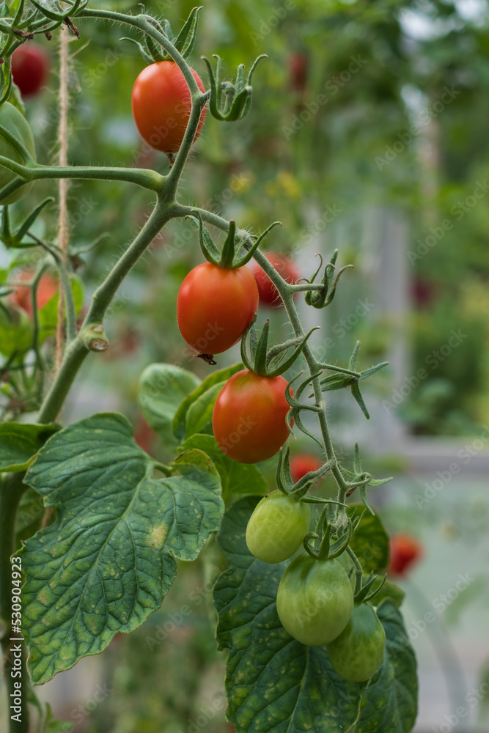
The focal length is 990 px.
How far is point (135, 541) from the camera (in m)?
0.455
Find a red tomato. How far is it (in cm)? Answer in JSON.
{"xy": [251, 417], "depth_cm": 44.4}
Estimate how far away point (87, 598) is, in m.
0.441
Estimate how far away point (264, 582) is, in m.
0.481
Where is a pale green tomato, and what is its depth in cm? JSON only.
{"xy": [277, 527], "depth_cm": 42.7}
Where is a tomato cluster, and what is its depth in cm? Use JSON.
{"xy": [316, 590], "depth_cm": 42.5}
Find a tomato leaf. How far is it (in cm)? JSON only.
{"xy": [106, 539], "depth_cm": 45.5}
